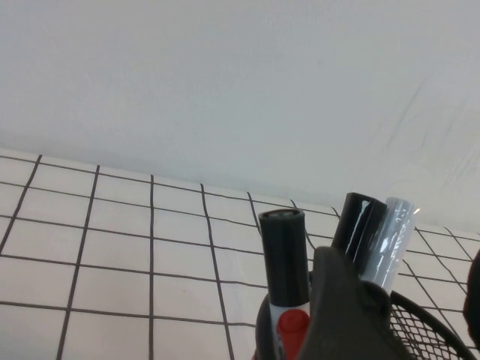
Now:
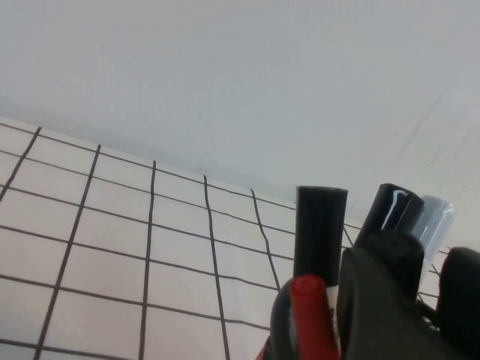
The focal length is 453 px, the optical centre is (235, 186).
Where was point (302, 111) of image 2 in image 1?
[288, 113]
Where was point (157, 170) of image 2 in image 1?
[155, 184]
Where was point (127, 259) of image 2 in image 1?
[132, 275]
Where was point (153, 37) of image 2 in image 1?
[137, 59]
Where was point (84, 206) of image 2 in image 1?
[88, 228]
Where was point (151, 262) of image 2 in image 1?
[154, 275]
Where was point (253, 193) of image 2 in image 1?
[249, 195]
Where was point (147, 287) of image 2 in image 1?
[152, 300]
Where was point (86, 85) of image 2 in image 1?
[79, 111]
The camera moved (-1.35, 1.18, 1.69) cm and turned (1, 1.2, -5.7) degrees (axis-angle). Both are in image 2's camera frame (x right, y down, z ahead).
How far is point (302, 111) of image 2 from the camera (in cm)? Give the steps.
In image 1: (288, 113)
Lens distortion: small
Corrected for the turn = (288, 113) rotated by (-1, -1.2, 5.7) degrees = (285, 126)
Shift in x = 285 - 302 = -17 px
Pixels from centre = 285 - 235 = 50 px
Depth = (focal length * move right - pixels from centre * move ahead) / shift = (453 * (-1.35) - 50 * 1.69) / (-17) = (-611.55 - 84.5) / (-17) = -696.05 / (-17) = 40.9 cm
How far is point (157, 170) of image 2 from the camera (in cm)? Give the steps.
In image 1: (155, 184)
Lens distortion: small
Corrected for the turn = (155, 184) rotated by (-1, -1.2, 5.7) degrees = (145, 183)
Shift in y = 183 - 170 = 13 px
Pixels from centre = 183 - 186 = -3 px
Depth = (focal length * move down - pixels from centre * move ahead) / shift = (453 * 1.18 - (-3) * 1.69) / 13 = (534.54 - (-5.07)) / 13 = 539.61 / 13 = 41.5 cm
